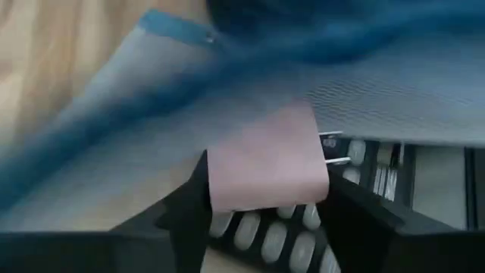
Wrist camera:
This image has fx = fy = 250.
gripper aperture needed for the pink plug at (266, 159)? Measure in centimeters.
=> ~4.6 cm
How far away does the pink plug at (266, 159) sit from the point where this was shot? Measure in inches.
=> ~3.9 in
